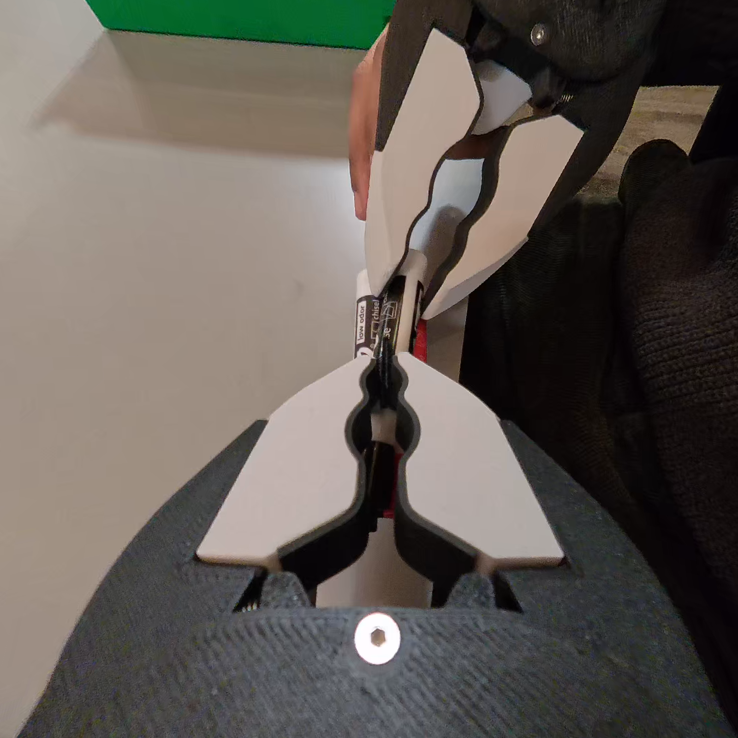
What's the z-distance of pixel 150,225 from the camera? Roughly 10.5 in from the viewpoint.
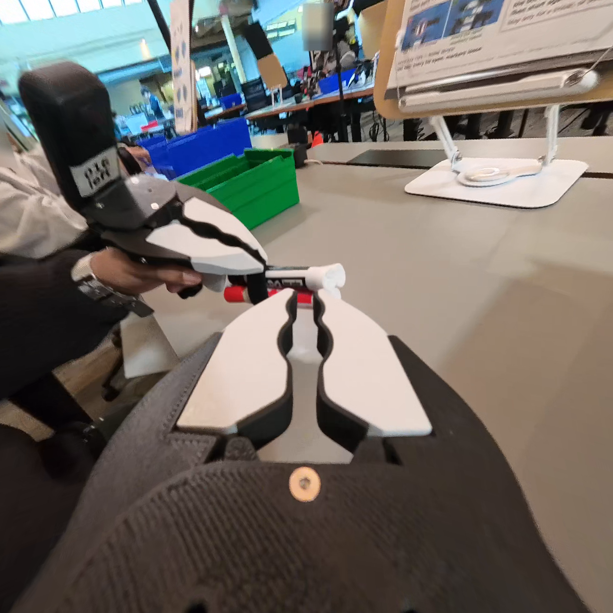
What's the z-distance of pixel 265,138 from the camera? Roughly 42.5 in from the viewpoint.
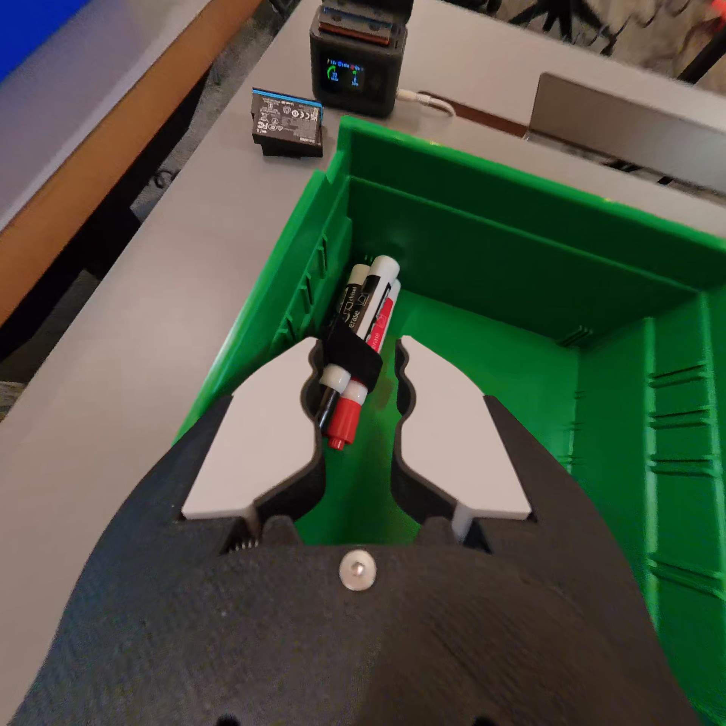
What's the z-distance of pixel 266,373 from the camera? Roughly 4.0 in from the viewpoint.
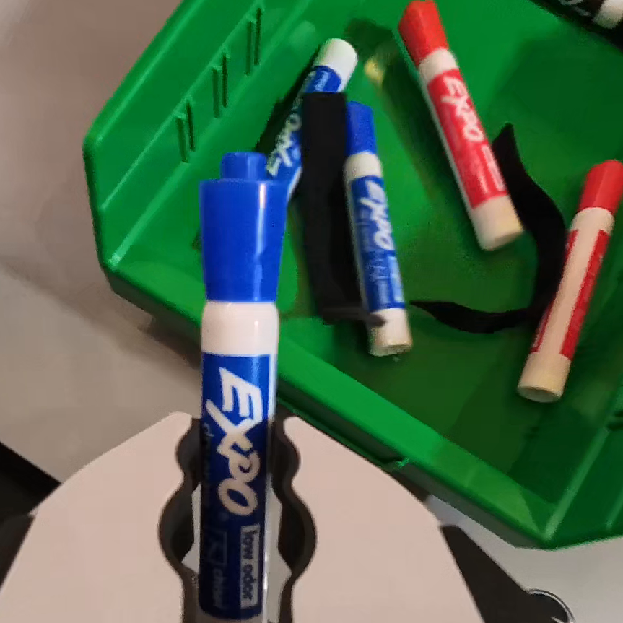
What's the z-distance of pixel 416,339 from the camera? Roughly 11.4 in from the viewpoint.
